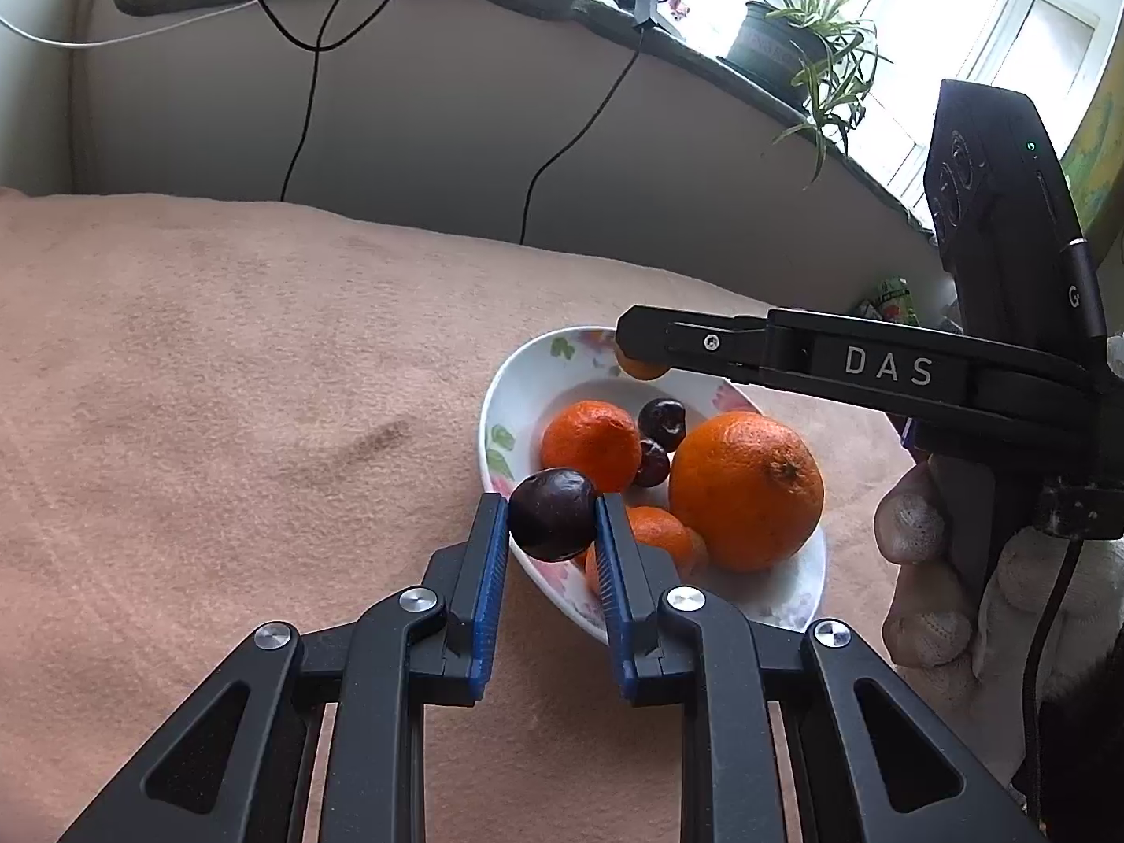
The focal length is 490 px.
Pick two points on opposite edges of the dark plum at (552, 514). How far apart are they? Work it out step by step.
Real size ≈ 2.4 cm
Edges: (550, 562), (555, 467)
Size in the image = √((555 - 550)² + (562 - 467)²) = 95 px
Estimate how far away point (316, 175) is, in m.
0.371
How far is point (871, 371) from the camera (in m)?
0.086
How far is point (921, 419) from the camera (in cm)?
7.9
